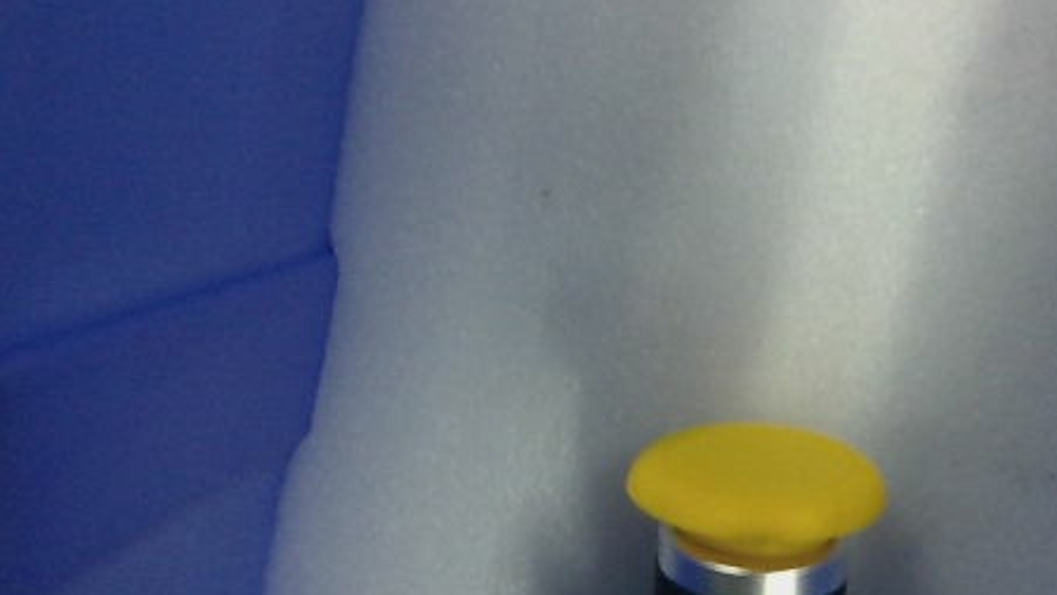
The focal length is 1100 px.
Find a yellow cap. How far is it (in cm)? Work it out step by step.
Pixel: (758, 492)
Endpoints: (631, 494), (885, 494)
Size in the image = 885 - 631 = 254 px
Physical size ≈ 4.1 cm
Depth = focal length · physical size / size in the image = 1100 · 4.1 / 254 = 17.8 cm
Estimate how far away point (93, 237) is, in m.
0.122
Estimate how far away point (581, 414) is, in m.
0.189
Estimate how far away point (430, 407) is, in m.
0.190
